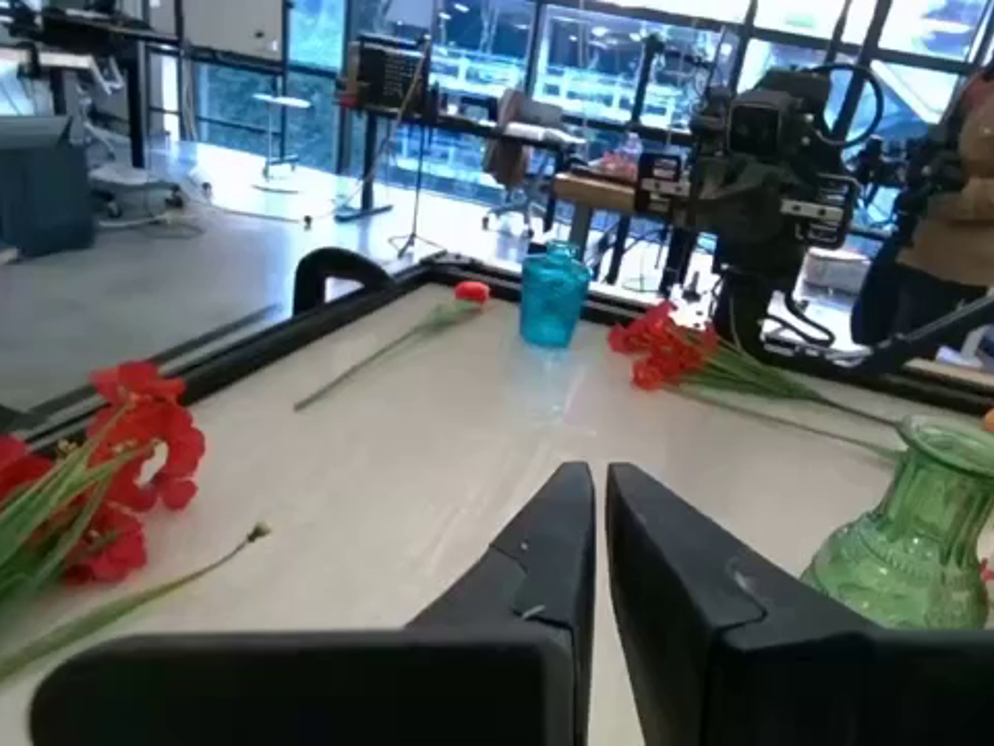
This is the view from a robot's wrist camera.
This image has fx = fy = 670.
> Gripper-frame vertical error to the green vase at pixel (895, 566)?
10.5 cm down
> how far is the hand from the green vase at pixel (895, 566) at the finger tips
21.2 cm
